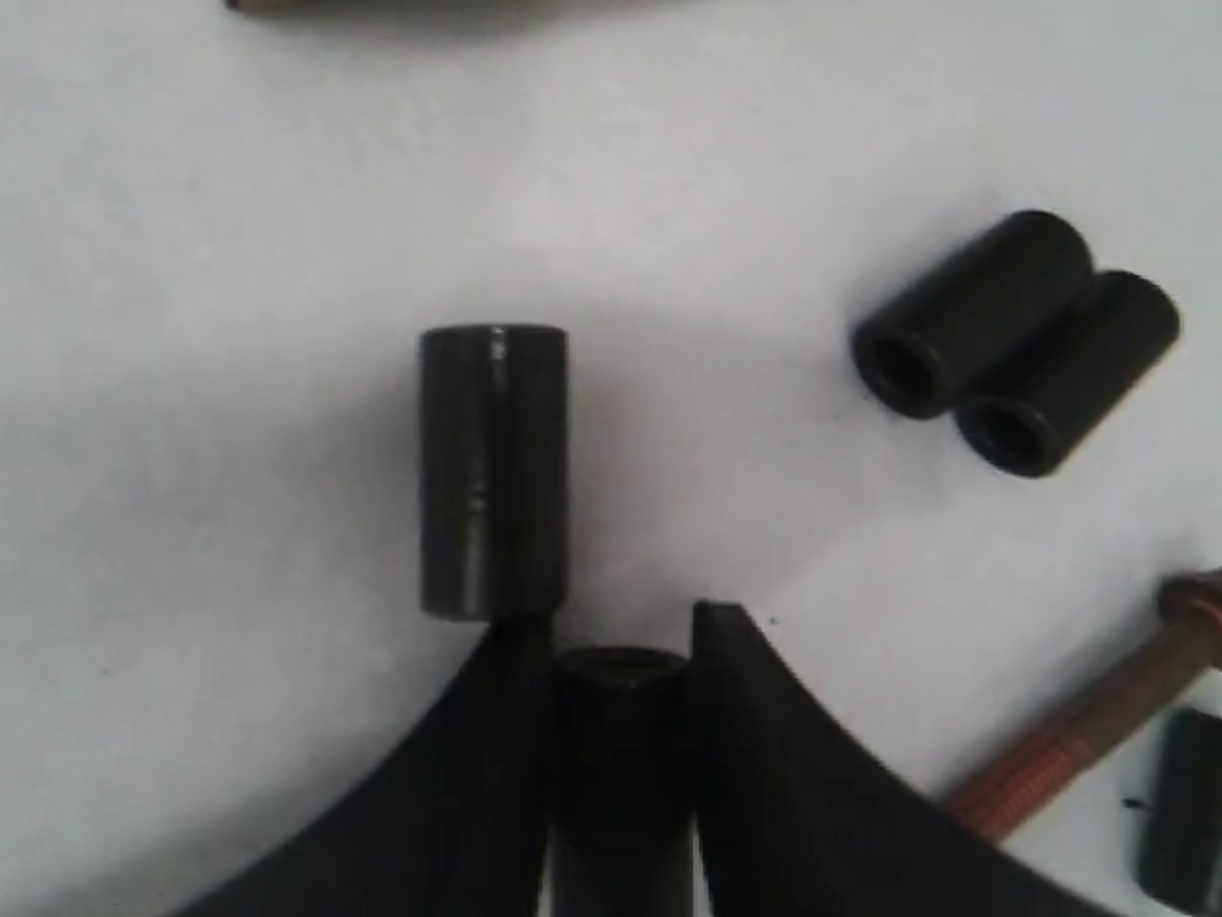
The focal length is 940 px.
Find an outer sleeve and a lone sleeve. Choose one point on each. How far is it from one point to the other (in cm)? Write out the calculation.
Outer sleeve: pixel (1184, 822), depth ≈ 15.7 cm
Lone sleeve: pixel (493, 469), depth ≈ 10.5 cm
Gap in the image plane ≈ 12.4 cm
Depth gap = 15.7 - 10.5 = 5.2 cm
Straight-line distance = √(gap in the image plane² + depth gap²) = √(12.4² + 5.2²) = 13.4 cm
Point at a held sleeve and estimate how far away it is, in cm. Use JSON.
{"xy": [621, 765], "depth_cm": 10.3}
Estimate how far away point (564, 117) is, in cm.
12.2
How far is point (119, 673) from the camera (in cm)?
10.5
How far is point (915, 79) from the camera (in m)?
0.144
